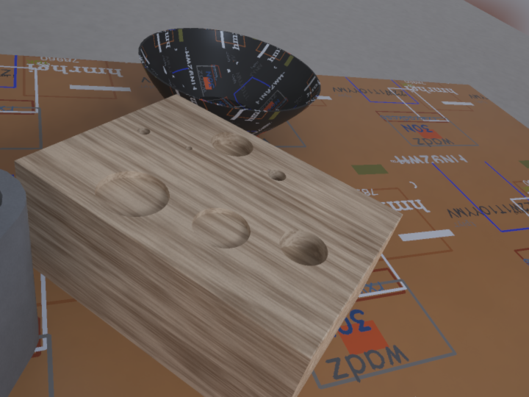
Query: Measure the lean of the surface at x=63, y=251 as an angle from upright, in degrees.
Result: about 0 degrees
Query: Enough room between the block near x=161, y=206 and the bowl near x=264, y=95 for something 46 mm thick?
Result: no
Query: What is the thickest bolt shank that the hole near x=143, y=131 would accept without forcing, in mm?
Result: about 7 mm
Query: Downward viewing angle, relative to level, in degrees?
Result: about 37 degrees
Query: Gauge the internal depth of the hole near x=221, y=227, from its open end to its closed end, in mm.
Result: about 3 mm
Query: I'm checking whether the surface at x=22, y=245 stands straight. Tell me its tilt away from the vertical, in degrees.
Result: about 0 degrees
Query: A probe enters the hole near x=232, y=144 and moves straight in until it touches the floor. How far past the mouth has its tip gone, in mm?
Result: about 9 mm
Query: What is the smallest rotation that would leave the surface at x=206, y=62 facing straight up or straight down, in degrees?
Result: about 51 degrees
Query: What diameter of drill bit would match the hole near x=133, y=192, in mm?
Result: about 34 mm
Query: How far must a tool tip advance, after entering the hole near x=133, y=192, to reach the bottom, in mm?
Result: about 4 mm
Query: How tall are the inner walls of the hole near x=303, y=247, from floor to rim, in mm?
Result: about 11 mm
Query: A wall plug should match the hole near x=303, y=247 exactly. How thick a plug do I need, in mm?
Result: about 24 mm
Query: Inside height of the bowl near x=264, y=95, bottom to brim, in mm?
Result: about 50 mm
